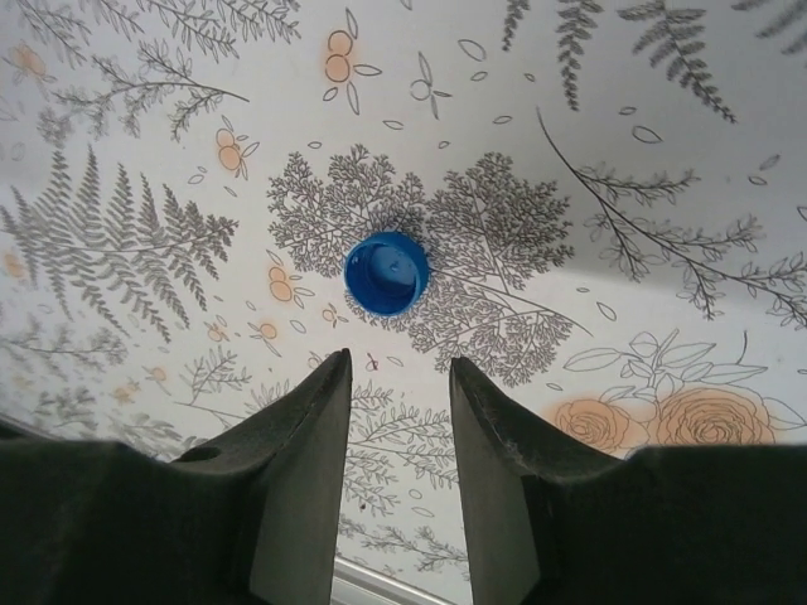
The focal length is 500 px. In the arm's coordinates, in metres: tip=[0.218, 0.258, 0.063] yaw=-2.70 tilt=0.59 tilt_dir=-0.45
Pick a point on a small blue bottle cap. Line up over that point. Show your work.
Small blue bottle cap: at (387, 265)
Going straight down, the gripper lands at: (453, 299)
Offset right in the picture ≈ -0.027 m
Offset up in the picture ≈ 0.011 m
Picture right, in the arm's axes = (cos(yaw), sin(yaw)) = (cos(-2.70), sin(-2.70)) = (-0.904, -0.427)
Picture up, in the arm's axes = (-sin(yaw), cos(yaw)) = (0.427, -0.904)
Move = offset right × picture right + offset up × picture up = -0.027 × (-0.904, -0.427) + 0.011 × (0.427, -0.904) = (0.029, 0.002) m
New position = tip + move = (0.218, 0.258) + (0.029, 0.002) = (0.247, 0.260) m
Distance to move = √(0.029² + 0.002²) = 0.029 m
Already lined up (within 0.02 m)? 0.029 ≥ 0.02, so no
